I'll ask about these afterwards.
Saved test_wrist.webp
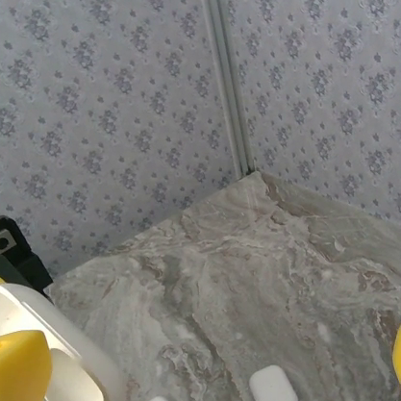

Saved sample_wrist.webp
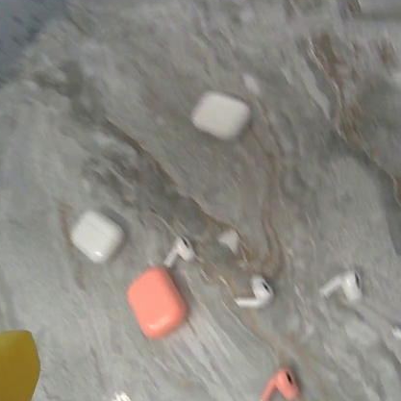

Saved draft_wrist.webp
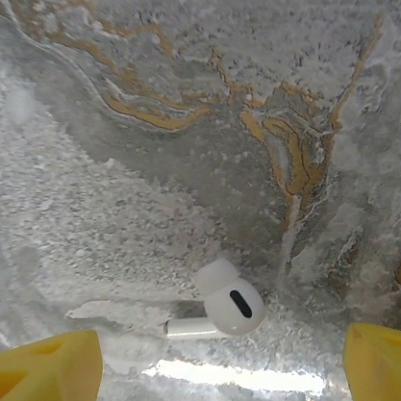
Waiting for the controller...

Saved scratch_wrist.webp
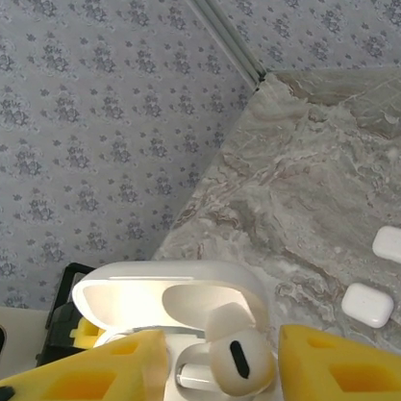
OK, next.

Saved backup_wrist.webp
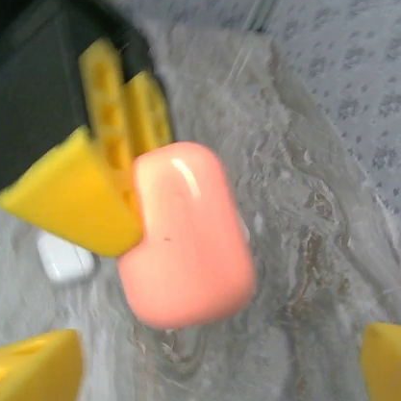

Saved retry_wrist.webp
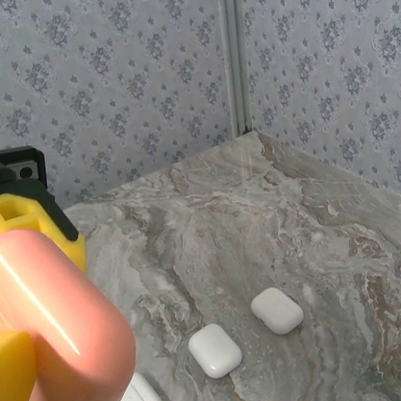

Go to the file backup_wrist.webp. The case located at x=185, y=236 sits 34 mm from the gripper's fingertips.
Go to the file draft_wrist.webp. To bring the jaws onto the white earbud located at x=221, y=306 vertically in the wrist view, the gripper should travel 5 mm up.
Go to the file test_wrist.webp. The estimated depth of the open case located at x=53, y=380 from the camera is 99 mm.
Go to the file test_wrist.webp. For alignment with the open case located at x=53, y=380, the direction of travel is left.
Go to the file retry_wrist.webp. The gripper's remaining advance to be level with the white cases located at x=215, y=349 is 227 mm.
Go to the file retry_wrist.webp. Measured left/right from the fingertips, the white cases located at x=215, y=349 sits 5 mm left.
